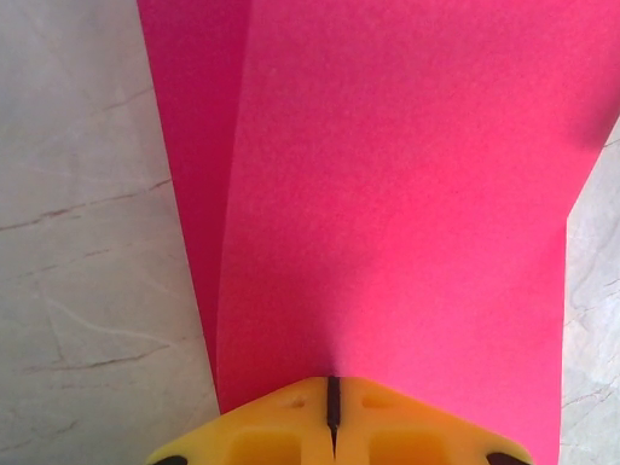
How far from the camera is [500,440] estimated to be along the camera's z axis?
0.066 meters

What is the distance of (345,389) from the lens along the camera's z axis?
0.083m

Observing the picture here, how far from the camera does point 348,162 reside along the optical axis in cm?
8.0

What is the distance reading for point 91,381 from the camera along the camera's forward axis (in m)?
0.069

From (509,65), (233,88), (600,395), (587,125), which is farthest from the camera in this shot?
(600,395)

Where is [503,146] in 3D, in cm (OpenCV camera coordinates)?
(4.1, -1.8, 9.9)

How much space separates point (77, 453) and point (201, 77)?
57 millimetres

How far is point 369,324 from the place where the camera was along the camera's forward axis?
0.306 ft

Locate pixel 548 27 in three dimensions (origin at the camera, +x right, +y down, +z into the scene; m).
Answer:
(0.049, -0.043, 0.095)

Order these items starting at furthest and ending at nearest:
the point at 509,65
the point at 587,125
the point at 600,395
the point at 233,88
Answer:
the point at 600,395 → the point at 587,125 → the point at 509,65 → the point at 233,88

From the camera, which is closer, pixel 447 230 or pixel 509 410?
pixel 447 230

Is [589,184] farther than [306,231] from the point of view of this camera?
Yes

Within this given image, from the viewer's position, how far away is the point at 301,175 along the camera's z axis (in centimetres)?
7.6

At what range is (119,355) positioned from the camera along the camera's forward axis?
0.229 feet

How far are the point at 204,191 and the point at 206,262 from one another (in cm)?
1.1

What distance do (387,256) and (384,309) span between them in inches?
0.45

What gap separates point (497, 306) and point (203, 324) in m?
0.074

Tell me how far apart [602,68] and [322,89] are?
0.081m

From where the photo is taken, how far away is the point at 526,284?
119 millimetres

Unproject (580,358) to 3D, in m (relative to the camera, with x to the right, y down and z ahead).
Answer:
(0.088, 0.041, 0.150)

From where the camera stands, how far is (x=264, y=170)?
7.3cm

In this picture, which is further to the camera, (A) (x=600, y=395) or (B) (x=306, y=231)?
(A) (x=600, y=395)

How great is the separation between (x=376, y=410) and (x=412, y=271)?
0.099ft
